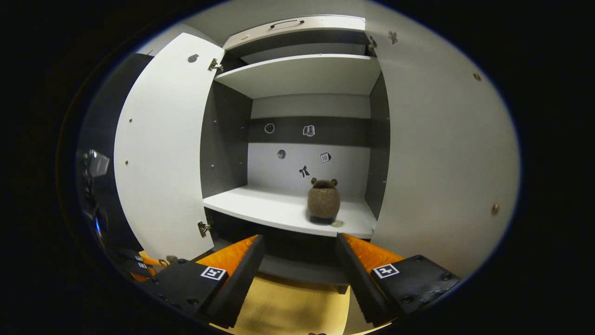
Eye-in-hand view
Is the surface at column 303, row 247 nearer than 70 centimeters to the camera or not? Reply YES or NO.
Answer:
YES
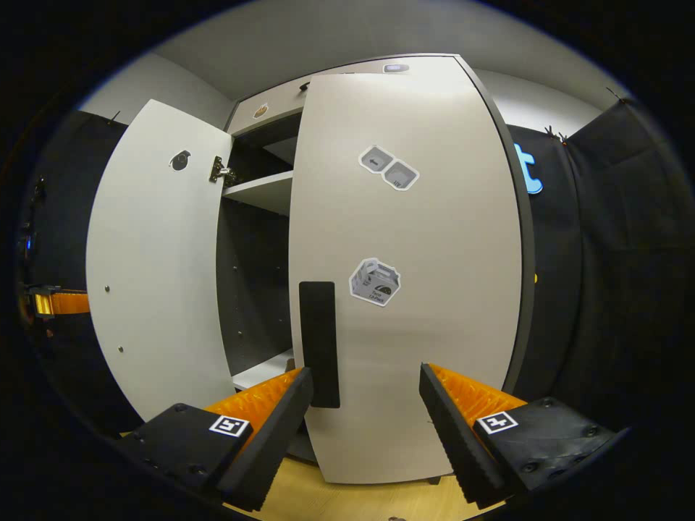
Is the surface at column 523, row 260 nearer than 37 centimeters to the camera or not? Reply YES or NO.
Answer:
YES
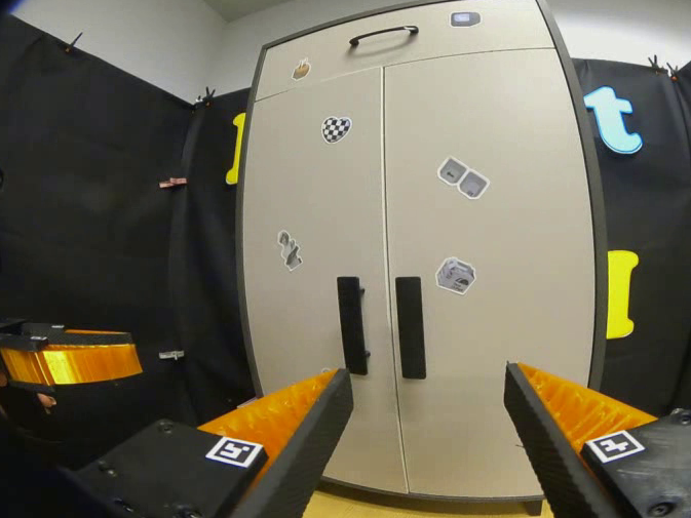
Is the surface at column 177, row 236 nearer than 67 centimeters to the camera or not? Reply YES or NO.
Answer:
NO
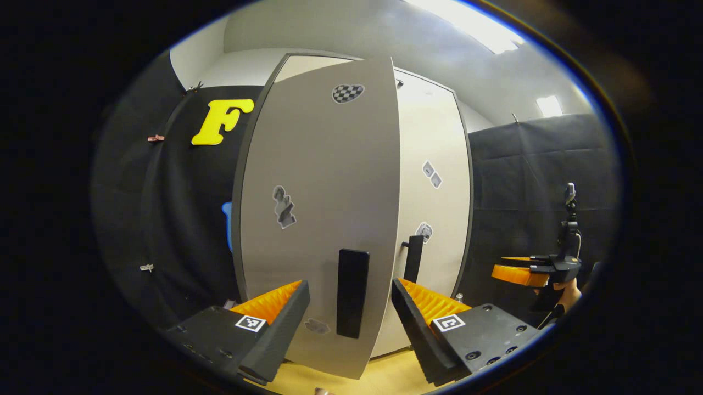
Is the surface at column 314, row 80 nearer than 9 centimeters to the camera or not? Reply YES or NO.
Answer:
NO
